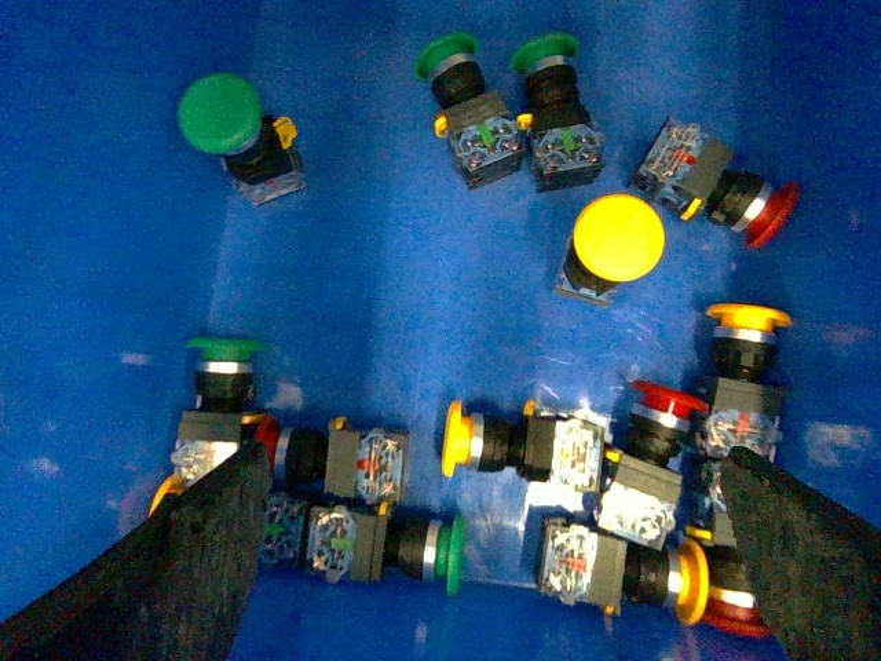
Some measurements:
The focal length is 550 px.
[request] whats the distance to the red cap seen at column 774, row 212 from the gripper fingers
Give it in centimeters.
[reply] Around 24 cm, I'd say.
